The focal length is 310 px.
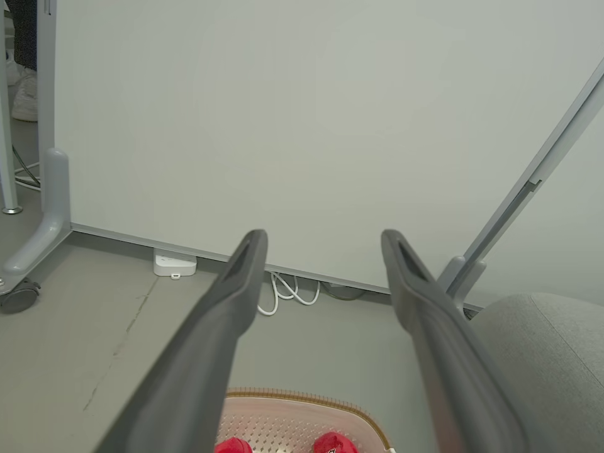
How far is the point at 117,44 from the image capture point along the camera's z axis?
0.517 meters

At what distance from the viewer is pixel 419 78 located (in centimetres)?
55.4

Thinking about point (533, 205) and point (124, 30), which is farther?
point (533, 205)

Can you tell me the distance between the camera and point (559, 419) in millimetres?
403

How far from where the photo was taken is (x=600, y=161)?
2.168 ft

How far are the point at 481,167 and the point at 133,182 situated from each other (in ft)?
2.457

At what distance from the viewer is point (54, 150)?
60.9 cm

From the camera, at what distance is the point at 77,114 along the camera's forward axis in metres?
0.577

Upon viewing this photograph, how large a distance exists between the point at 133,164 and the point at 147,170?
0.028 metres

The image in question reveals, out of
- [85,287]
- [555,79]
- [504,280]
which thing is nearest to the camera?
[555,79]

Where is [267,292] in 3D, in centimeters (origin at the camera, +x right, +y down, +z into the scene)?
(-8.8, 17.1, 81.5)

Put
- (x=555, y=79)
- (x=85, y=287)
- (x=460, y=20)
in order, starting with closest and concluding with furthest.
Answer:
(x=460, y=20)
(x=555, y=79)
(x=85, y=287)

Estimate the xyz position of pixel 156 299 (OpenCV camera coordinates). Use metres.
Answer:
(-0.316, 0.159, 0.705)

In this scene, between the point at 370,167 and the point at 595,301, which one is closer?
the point at 370,167

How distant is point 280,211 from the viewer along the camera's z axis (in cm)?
70.3

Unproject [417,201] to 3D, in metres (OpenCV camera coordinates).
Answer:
(0.271, -0.060, 0.702)

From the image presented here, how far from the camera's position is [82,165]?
24.81 inches

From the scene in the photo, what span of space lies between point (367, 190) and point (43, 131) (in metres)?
0.636

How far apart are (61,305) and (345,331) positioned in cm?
60.4

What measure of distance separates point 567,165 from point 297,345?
771 millimetres

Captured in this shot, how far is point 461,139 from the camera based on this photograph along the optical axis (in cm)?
62.2

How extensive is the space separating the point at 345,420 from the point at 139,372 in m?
0.367

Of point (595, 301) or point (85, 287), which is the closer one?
point (85, 287)
